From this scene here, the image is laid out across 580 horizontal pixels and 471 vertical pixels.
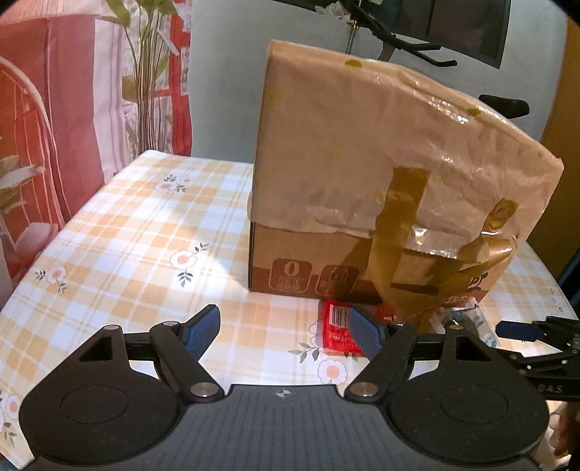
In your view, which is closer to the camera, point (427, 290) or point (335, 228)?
point (335, 228)

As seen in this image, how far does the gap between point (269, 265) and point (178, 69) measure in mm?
638

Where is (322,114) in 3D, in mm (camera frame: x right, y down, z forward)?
(24, -81, 152)

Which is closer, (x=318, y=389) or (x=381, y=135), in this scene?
(x=318, y=389)

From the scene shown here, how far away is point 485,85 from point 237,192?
1381 millimetres

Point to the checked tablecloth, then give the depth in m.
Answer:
[127,236], 0.304 m

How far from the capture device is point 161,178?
422mm

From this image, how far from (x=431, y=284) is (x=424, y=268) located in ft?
0.105

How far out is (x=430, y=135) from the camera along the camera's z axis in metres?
0.152

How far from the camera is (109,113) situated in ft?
1.266

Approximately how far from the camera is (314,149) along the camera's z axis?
169 mm

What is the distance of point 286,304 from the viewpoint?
0.263 m

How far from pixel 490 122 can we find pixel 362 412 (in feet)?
0.656

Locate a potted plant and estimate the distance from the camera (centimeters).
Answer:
(145,54), 41.1 centimeters

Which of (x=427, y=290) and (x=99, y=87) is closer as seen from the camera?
(x=427, y=290)

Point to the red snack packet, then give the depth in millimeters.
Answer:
[335, 328], 242 millimeters

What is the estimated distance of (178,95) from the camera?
1.993 ft

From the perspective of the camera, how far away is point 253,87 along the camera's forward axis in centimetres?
109.9

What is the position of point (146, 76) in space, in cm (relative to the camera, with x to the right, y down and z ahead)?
(-29.9, -36.8, 44.9)

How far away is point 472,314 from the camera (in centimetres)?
24.3
